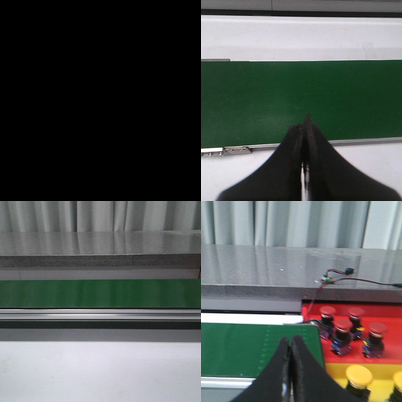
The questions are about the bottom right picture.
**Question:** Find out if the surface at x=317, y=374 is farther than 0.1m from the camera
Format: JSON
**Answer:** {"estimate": false}

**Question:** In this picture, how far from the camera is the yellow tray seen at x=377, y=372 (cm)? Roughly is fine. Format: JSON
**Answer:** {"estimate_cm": 41}

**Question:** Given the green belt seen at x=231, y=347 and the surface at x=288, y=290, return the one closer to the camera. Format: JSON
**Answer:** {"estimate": "green belt seen at x=231, y=347"}

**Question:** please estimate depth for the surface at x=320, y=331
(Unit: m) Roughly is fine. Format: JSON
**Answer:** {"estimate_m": 0.51}

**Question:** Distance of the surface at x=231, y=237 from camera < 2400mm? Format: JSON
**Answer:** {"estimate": true}

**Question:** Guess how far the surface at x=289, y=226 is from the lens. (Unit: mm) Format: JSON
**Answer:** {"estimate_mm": 1131}

